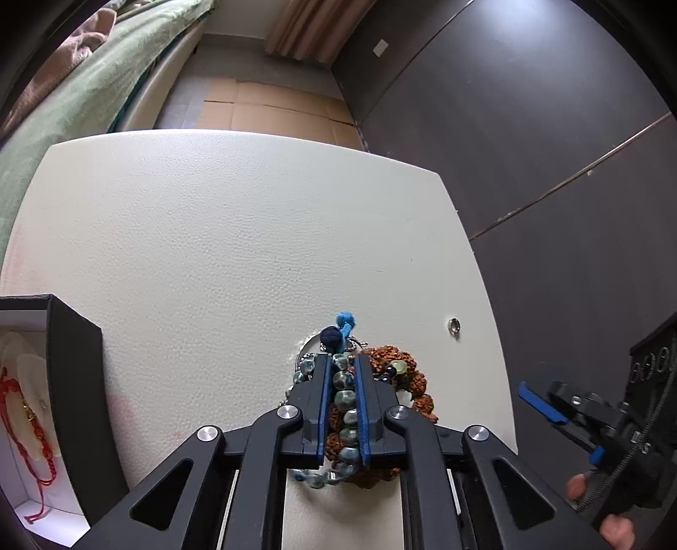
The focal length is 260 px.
1. Which sits in front relative to the camera, the spot at x=493, y=153 or the spot at x=217, y=437?
Looks like the spot at x=217, y=437.
2. Can you tell me whether the spot at x=252, y=266 or the spot at x=377, y=144 is closer to the camera?
The spot at x=252, y=266 is closest.
3. Looking at this photo, what's the depth of the spot at x=140, y=365?
Estimated at 4.1 inches.
4. Find the depth of the spot at x=183, y=405.
The spot at x=183, y=405 sits about 4.3 inches away.
5. camera to the spot at x=328, y=488 distance pls
Its depth is about 5.0 inches.
